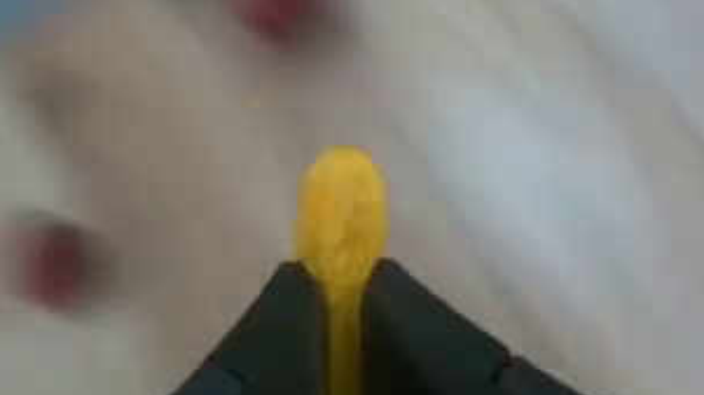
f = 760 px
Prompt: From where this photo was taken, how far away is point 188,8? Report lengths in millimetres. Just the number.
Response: 178

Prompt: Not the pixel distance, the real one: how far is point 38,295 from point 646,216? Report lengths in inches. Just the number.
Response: 5.4

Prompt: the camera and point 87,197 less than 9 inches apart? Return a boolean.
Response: true

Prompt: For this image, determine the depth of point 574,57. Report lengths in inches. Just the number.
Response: 6.9

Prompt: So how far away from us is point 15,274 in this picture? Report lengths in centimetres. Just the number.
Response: 17.0

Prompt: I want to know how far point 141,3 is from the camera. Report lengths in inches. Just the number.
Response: 7.0

